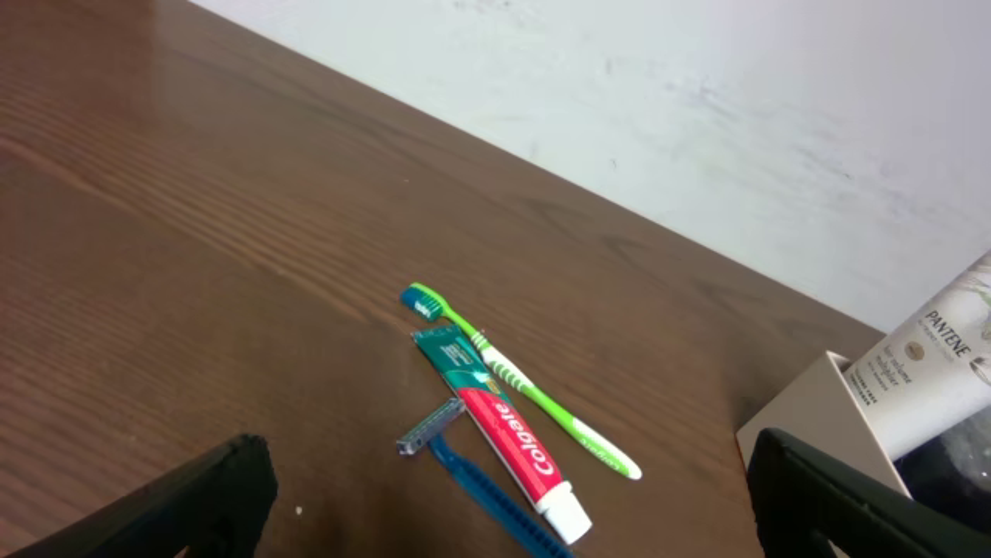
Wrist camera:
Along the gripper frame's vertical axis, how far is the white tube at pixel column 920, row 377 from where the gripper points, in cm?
The gripper should go 8.5 cm down.
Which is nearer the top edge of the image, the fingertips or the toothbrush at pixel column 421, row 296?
The toothbrush at pixel column 421, row 296 is closer to the top edge than the fingertips.
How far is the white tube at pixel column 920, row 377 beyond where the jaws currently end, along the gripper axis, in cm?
13.8 cm more.
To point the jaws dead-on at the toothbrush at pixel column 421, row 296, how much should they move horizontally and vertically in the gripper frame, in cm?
Shift 5.1 cm left and 8.4 cm down.
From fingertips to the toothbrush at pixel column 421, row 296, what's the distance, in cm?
roughly 24.4 cm
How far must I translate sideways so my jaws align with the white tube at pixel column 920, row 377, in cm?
Just about 21.7 cm right.
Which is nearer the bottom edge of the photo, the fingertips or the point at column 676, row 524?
The point at column 676, row 524 is closer to the bottom edge than the fingertips.
